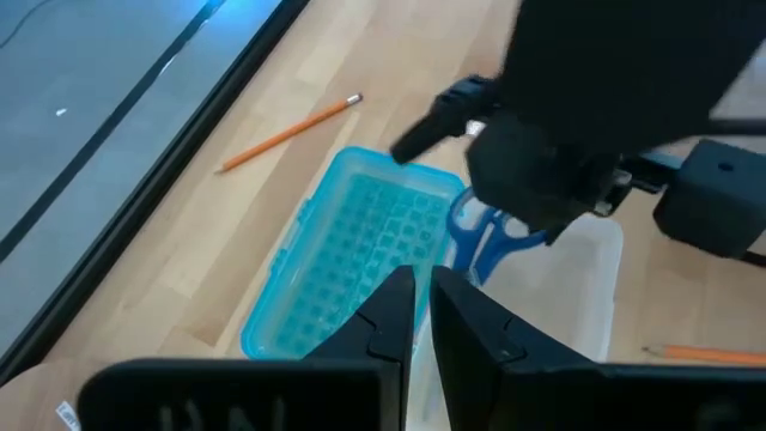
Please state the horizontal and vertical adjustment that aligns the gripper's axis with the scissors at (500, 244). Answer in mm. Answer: It's 71 mm right and 55 mm down in the gripper's frame.
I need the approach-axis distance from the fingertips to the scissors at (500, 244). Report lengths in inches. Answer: The scissors at (500, 244): 6 in.
